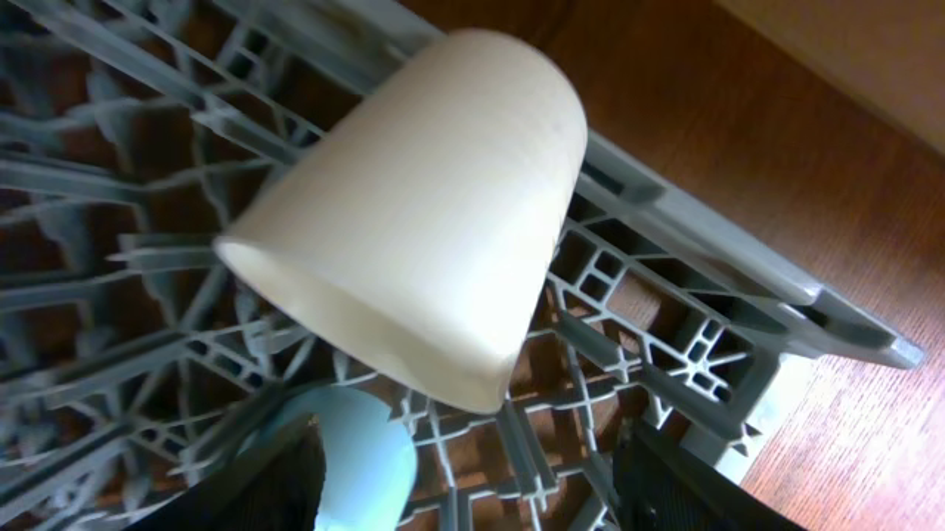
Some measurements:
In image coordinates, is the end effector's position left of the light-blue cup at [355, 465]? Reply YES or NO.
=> NO
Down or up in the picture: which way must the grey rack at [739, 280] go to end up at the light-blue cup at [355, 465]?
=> down
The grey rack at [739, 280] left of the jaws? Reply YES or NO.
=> NO
